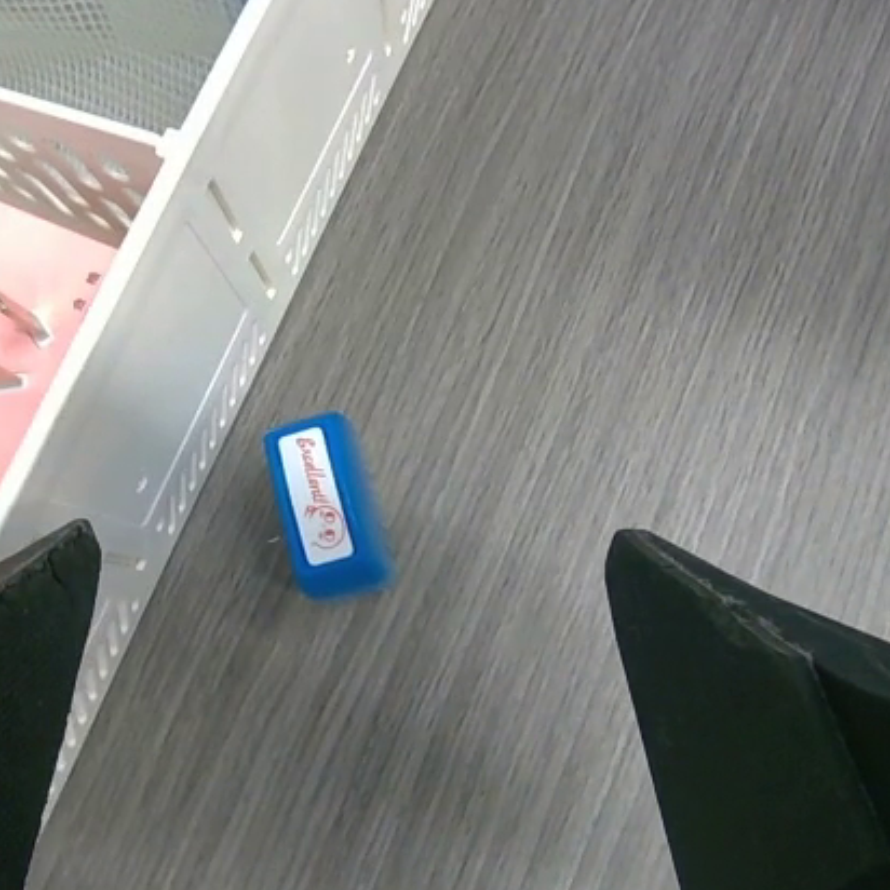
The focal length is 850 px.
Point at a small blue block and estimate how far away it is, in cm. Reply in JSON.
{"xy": [338, 543], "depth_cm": 18.2}
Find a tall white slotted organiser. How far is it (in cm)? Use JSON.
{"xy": [212, 208], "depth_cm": 18.0}
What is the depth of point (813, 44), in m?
0.251
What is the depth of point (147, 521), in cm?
21.2
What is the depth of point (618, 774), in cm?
21.4
